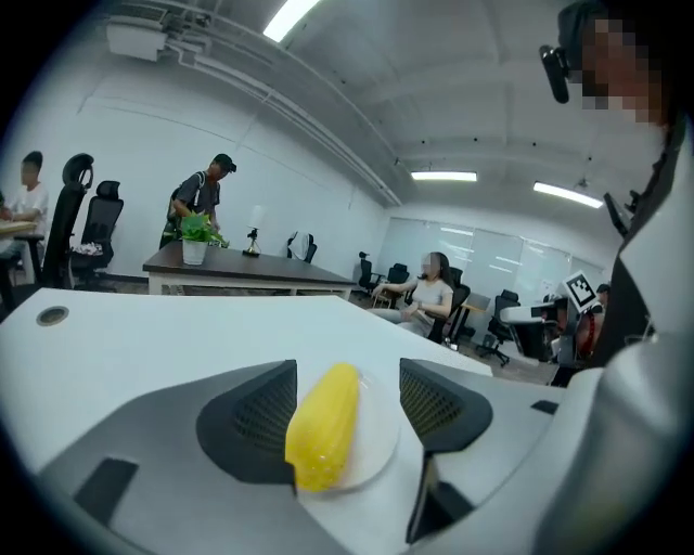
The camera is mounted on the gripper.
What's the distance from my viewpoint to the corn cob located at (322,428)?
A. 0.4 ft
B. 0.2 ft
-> A
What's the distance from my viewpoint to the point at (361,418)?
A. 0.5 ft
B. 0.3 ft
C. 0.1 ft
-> A
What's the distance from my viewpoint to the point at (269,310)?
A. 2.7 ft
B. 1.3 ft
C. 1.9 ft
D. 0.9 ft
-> B
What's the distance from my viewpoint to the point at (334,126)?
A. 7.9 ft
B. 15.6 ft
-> A
